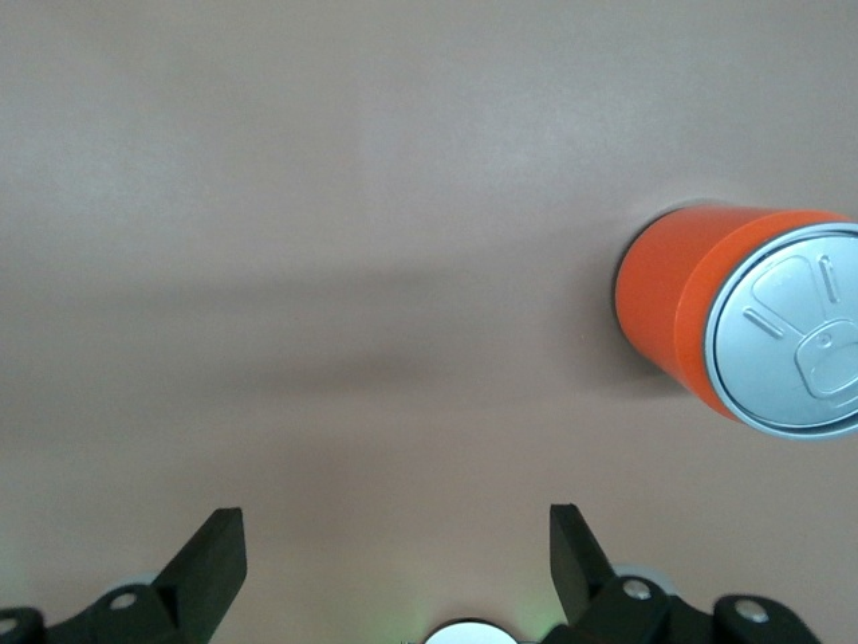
Input: Sideways, where's the can compared to the fingertips? Answer in a sentence.
Output: The off-center distance of the can from the gripper centerline is 23.5 cm to the right.
Input: Hand frame: the can's up/down offset from the tool axis? Answer in a sentence.
Output: The vertical component of the can's offset from the gripper axis, in the wrist image, is 5.5 cm up.
